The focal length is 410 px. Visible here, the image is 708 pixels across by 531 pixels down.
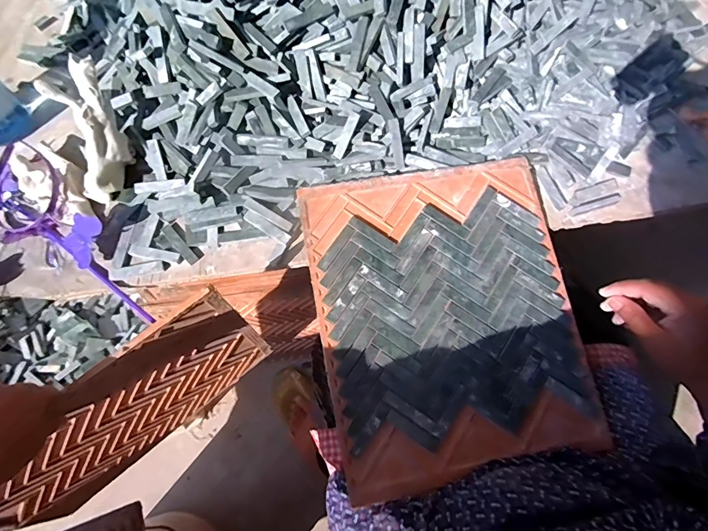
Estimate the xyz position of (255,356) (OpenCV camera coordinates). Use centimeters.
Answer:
(-15.2, 14.0, 63.4)

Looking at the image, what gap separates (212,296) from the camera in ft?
1.36

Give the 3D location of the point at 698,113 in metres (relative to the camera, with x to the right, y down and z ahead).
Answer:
(0.468, -0.207, 0.559)

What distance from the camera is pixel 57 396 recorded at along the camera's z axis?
0.36 m

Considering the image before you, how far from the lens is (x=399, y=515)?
1.356ft

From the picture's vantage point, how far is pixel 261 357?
65.8 centimetres

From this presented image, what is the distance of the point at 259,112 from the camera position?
1.688 feet

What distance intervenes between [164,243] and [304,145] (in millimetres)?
215

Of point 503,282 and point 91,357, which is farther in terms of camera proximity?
point 91,357

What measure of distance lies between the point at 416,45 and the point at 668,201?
38.1cm

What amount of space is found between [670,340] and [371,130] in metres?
0.39

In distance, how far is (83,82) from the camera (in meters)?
0.47

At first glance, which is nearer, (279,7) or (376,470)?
(376,470)

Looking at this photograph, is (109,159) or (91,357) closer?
(109,159)

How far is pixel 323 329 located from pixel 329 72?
1.063 ft

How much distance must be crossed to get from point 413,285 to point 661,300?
0.777 feet

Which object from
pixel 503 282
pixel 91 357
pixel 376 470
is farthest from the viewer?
pixel 91 357

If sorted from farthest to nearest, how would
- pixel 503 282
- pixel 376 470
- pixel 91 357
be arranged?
pixel 91 357 → pixel 503 282 → pixel 376 470

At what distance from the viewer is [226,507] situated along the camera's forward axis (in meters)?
0.82

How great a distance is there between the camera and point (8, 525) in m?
0.46

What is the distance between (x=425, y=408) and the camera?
1.481ft

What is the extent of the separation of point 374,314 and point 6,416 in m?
0.34

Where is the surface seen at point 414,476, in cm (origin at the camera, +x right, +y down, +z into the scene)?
(6.5, 22.7, 44.2)
